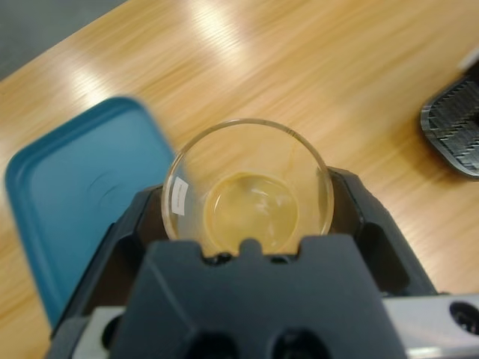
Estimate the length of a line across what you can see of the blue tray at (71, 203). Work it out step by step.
Real size ≈ 18.6 cm
Opposite edges: (26, 253), (136, 102)
Size in the image = √((136 - 26)² + (253 - 102)²) = 187 px
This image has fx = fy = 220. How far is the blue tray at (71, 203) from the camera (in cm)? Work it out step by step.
Distance from the camera = focal length · real size / size in the image = 220 · 18.6 / 187 = 21.9 cm
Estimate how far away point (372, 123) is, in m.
0.216
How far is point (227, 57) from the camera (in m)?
0.245
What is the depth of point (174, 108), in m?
0.237
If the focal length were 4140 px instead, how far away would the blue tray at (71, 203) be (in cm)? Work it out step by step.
Distance from the camera = focal length · real size / size in the image = 4140 · 18.6 / 187 = 411.8 cm
